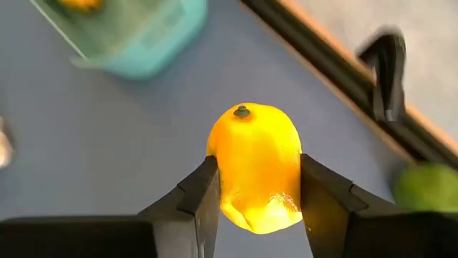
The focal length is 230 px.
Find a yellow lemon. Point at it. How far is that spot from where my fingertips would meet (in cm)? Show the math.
Where the fingertips would meet: at (251, 168), depth ≈ 10.9 cm
Yellow lemon: at (253, 144), depth ≈ 8.5 cm
Forward = object depth − fingertip depth = 8.5 − 10.9 = -2.4 cm
Right of the fingertips ≈ -0.2 cm
Down from the fingertips ≈ -1.3 cm
Distance = √(forward² + right² + down²) = √((-2.4)² + (-0.2)² + (-1.3)²) = 2.7 cm
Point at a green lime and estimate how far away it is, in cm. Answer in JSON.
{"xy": [426, 183], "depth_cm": 18.6}
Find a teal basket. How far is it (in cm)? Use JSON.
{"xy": [131, 54], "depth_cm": 18.4}
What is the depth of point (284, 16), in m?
0.23
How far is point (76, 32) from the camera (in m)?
0.25
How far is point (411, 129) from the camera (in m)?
0.20
